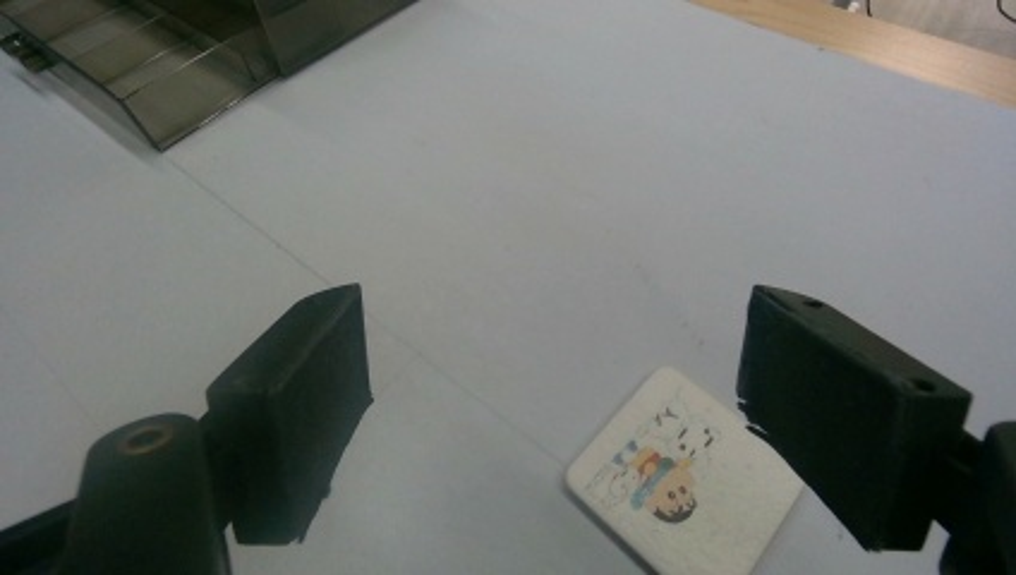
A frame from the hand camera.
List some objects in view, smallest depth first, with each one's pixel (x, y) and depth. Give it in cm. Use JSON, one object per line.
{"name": "white square coaster", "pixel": [676, 473], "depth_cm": 16.6}
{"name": "transparent gray plastic organizer", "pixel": [171, 68], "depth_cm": 30.4}

